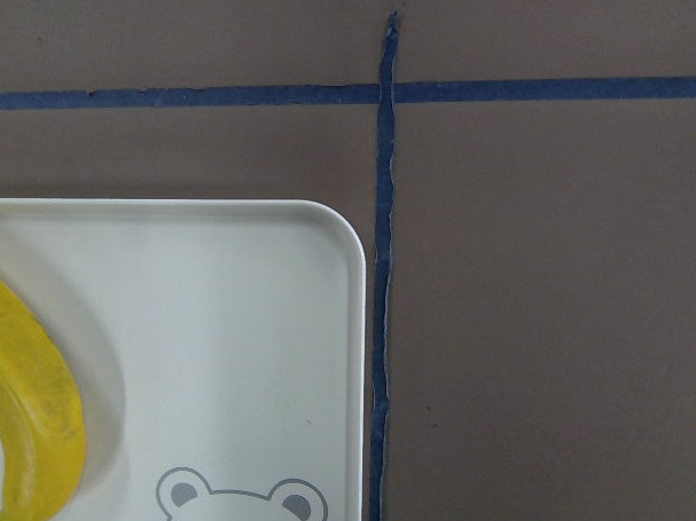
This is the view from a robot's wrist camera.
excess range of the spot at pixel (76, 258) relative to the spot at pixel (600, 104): 49 mm.
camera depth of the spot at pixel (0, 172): 311 mm.
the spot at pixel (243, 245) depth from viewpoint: 291 mm.
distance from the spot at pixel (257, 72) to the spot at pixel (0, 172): 166 mm.
